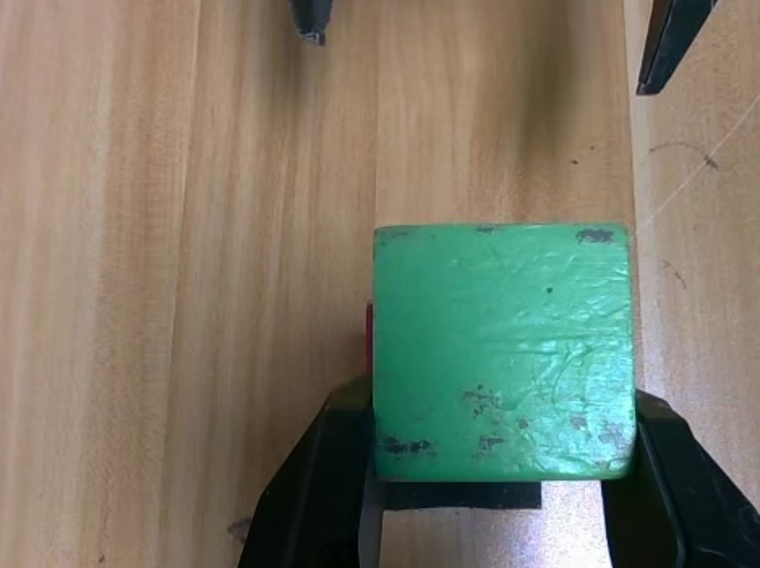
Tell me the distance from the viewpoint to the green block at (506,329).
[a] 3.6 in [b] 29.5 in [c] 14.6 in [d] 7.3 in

a

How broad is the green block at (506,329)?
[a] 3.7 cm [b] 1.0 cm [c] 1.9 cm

a

